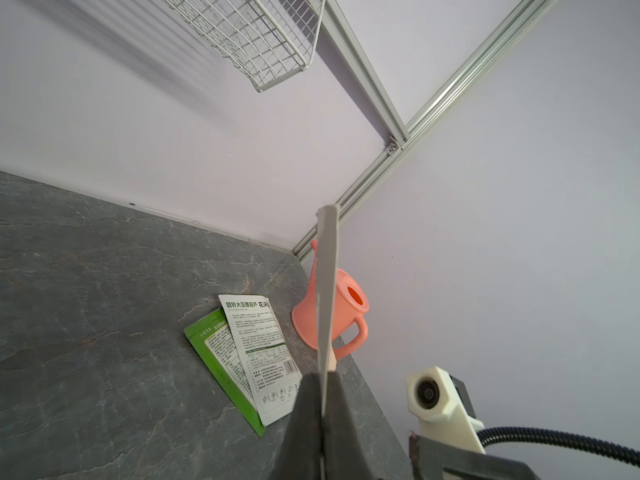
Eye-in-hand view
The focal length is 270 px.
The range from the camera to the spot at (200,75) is 14.6 in.
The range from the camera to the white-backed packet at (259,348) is 15.3 in.
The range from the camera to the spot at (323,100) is 19.7 in.
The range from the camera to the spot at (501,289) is 20.7 in.
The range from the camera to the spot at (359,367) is 24.6 in.
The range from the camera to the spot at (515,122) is 22.3 in.
